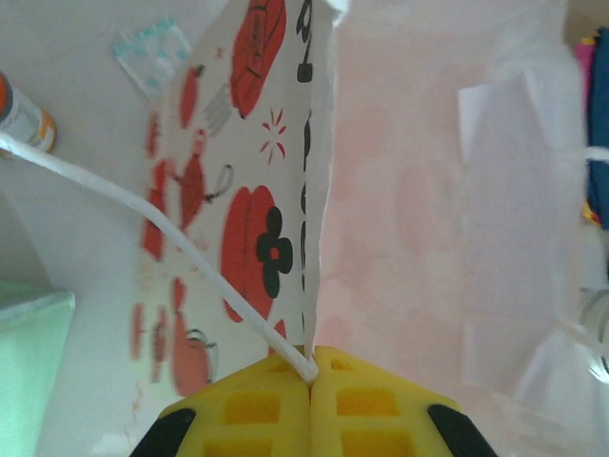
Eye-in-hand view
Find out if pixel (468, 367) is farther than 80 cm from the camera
No
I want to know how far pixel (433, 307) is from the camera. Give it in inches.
~15.6 in
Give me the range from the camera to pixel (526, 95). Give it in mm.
~426 mm
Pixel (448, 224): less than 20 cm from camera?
No
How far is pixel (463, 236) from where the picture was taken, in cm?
~41.7 cm
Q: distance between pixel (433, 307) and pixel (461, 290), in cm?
~4.1 cm
